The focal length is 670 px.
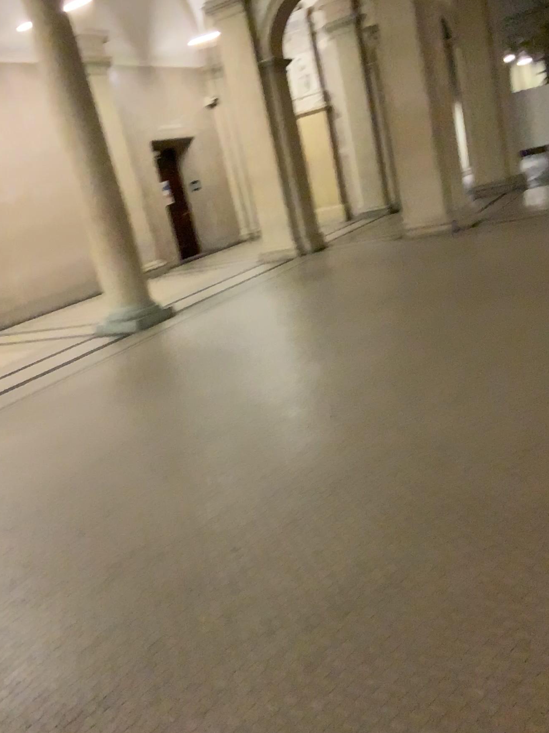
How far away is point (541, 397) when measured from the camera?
3505 mm

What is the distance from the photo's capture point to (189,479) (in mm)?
3500

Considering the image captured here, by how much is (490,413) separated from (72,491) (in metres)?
2.27

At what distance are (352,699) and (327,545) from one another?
794 mm

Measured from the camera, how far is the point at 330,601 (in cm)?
225

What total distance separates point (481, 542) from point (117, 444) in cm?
258

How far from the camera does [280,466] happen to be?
11.2 feet

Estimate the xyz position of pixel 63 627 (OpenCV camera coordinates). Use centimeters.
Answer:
(-77, 95, 245)

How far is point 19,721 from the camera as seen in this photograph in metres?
2.03

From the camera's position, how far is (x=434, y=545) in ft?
7.96

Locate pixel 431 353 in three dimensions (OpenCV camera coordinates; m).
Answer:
(1.08, -0.09, 4.61)

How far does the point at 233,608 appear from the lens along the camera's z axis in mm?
2334

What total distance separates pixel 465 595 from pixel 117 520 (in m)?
1.74

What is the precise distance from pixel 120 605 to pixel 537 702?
1483mm

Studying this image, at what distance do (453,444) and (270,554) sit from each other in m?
1.10

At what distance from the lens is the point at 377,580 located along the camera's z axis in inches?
90.8

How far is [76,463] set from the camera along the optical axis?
4104 mm

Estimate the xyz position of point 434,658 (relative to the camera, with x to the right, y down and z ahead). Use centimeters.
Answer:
(45, 82, 190)
